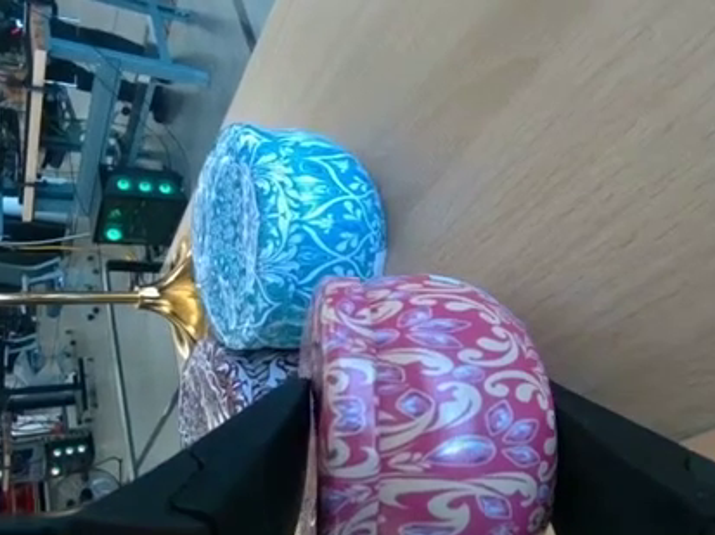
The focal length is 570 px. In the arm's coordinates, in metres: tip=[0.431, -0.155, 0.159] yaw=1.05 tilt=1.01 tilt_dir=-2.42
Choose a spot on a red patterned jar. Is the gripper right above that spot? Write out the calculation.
Red patterned jar: pixel (421, 364)
Spot straight below the gripper: (513, 388)
Error right in the picture ~ 0.016 m (measured in the arm's xy plane; from this camera angle, the point appears left of the landing spot)
Error up in the picture ~ 0.012 m
Picture right, in the arm's axes = (cos(yaw), sin(yaw)) = (cos(1.05), sin(1.05)) = (0.498, 0.867)
Picture up, in the arm's axes = (-sin(yaw), cos(yaw)) = (-0.867, 0.498)
Move = error right * picture right + error up * picture up = 0.016 * (0.498, 0.867) + 0.012 * (-0.867, 0.498) = (-0.002, 0.020) m
New position = tip + move = (0.431, -0.155) + (-0.002, 0.020) = (0.429, -0.135) m
Length of the move = sqrt((-0.002)**2 + 0.020**2) = 0.02010 m
Lined up (within 0.02 m)? 0.02010 >= 0.02, so no
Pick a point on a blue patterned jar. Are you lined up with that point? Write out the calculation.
Blue patterned jar: pixel (288, 201)
Spot straight below the gripper: (513, 388)
Error right in the picture ~ -0.039 m
Error up in the picture ~ 0.042 m
Picture right, in the arm's axes = (cos(yaw), sin(yaw)) = (cos(1.05), sin(1.05)) = (0.498, 0.867)
Picture up, in the arm's axes = (-sin(yaw), cos(yaw)) = (-0.867, 0.498)
Move = error right * picture right + error up * picture up = -0.039 * (0.498, 0.867) + 0.042 * (-0.867, 0.498) = (-0.056, -0.013) m
New position = tip + move = (0.431, -0.155) + (-0.056, -0.013) = (0.375, -0.168) m
Length of the move = sqrt((-0.056)**2 + (-0.013)**2) = 0.057 m
Lined up (within 0.02 m)? 0.057 >= 0.02, so no
